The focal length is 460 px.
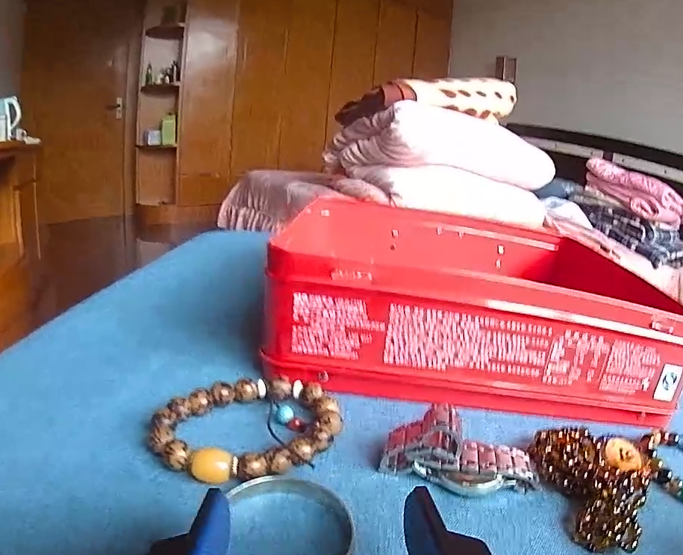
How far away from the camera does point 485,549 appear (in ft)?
0.250

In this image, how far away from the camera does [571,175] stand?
9.221ft

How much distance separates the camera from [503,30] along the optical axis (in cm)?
325.4

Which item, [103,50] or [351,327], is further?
[103,50]

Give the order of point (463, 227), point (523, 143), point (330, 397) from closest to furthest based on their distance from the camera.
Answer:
1. point (330, 397)
2. point (463, 227)
3. point (523, 143)

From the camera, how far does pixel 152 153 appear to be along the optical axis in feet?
10.875

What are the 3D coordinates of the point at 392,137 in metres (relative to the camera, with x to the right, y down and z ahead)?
(0.141, -0.392, 1.233)

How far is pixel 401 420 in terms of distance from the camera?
0.661 ft

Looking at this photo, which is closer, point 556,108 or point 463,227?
point 463,227

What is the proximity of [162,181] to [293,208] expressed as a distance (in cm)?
215.4

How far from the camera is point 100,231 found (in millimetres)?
3182

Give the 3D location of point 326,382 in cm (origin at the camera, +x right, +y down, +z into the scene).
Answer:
(-0.7, 5.0, 21.8)

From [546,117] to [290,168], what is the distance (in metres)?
1.989

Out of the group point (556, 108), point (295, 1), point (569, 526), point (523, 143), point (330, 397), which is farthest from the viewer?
point (295, 1)

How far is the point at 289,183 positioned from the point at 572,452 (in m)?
1.738

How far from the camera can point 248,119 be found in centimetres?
334.4

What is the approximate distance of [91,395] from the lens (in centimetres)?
19.1

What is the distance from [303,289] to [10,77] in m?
3.817

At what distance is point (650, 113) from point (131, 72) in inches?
146.43

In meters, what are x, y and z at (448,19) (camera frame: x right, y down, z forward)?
(0.995, -2.470, 3.753)

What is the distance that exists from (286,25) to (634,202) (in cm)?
281.7

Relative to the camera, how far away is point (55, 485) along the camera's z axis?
0.429 ft

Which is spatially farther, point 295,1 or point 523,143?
point 295,1
